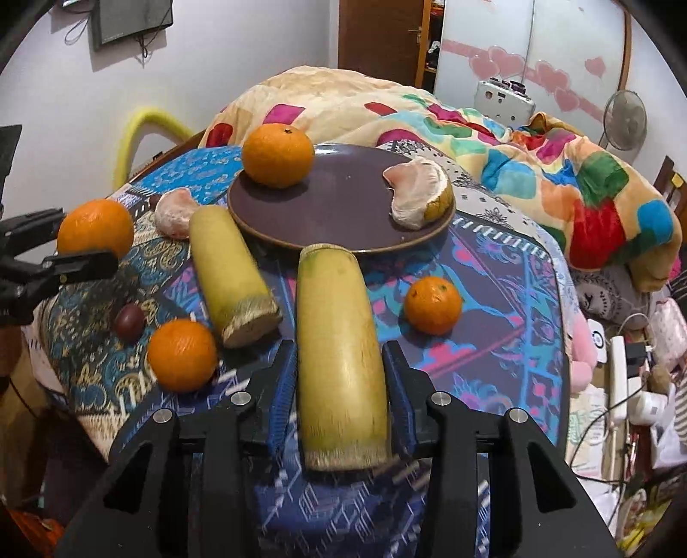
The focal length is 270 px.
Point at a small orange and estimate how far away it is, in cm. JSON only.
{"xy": [433, 307], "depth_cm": 13.0}
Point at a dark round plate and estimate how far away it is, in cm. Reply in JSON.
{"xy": [342, 204], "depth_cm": 21.9}
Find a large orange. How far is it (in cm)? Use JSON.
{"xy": [115, 225], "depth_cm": 11.9}
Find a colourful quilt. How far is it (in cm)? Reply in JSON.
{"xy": [337, 107], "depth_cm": 49.6}
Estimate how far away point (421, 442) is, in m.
0.063
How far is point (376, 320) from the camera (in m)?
0.151
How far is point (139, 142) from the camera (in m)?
0.869
